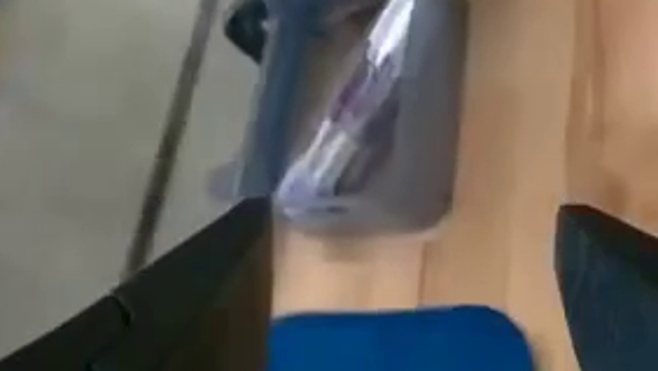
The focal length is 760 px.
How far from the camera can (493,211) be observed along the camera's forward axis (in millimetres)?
449

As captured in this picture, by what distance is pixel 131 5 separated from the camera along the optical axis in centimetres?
235.2

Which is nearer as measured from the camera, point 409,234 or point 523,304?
point 523,304

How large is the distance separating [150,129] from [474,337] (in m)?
1.754

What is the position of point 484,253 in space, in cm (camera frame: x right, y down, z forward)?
(9.0, 3.8, 44.2)

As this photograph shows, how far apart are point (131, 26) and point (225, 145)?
68.8 cm

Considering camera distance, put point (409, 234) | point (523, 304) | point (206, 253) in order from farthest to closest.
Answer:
point (409, 234)
point (523, 304)
point (206, 253)

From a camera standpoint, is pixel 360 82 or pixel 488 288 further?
pixel 360 82

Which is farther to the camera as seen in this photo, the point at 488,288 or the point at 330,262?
the point at 330,262

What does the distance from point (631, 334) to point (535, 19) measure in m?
0.425

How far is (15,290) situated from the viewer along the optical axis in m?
2.138

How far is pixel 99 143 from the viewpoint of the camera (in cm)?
218.1

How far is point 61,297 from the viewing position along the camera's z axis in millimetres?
2016

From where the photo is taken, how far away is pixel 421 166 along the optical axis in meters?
0.435

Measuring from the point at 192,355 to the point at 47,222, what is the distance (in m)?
2.243

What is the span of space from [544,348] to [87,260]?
5.822 ft

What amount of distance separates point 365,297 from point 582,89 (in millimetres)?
182

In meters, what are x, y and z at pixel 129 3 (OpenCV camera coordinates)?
(-0.633, -0.579, 2.366)

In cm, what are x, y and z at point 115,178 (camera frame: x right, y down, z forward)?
(-57.9, -2.3, 207.7)

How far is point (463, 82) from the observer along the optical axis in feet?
1.618

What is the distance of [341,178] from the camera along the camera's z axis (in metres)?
0.503

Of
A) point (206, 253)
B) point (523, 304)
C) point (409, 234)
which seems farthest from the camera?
point (409, 234)

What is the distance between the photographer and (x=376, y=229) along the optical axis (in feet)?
1.554
